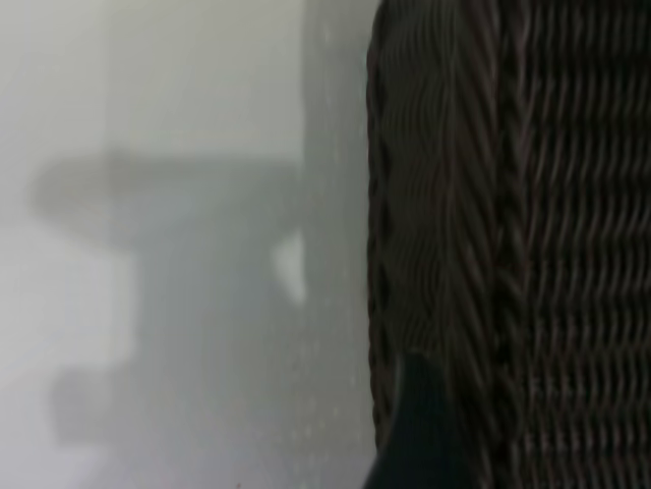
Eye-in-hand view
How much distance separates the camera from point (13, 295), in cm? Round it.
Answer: Estimated at 20 cm.
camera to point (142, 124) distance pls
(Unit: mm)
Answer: Around 209 mm.
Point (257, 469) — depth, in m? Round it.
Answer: About 0.22 m from the camera.
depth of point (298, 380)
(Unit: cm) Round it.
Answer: The depth is 22 cm.
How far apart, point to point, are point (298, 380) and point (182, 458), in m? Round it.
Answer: Straight line: 0.05 m.
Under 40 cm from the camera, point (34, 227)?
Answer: Yes
